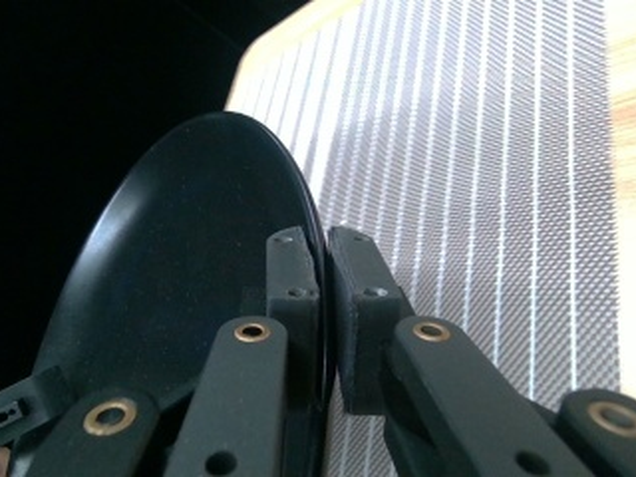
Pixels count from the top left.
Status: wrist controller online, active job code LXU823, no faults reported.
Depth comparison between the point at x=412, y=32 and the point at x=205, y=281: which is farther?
point at x=412, y=32
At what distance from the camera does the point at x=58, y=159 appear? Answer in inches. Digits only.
38.0
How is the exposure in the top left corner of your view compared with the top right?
Top left is very dark, top right is bright.
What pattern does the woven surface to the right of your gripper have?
It has light stripes running across a fine grey weave.
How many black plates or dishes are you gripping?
One.
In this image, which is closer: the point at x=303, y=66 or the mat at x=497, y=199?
mat at x=497, y=199
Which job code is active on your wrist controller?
LXU823
